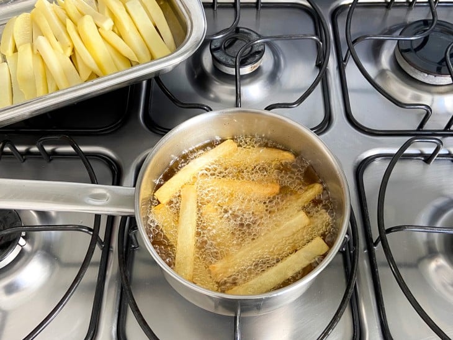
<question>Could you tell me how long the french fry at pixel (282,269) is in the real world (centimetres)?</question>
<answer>8.9</answer>
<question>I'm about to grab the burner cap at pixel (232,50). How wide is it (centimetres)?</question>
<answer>5.5</answer>
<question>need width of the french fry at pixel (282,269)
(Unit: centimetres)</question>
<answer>1.4</answer>
